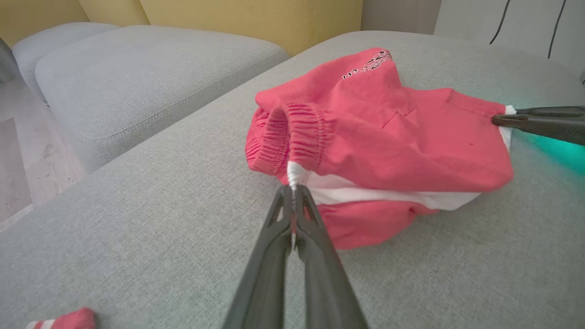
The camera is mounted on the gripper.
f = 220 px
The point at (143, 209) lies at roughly 19.3 cm from the camera.
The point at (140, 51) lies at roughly 61.1 cm from the camera.
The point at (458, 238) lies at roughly 15.3 cm from the camera.
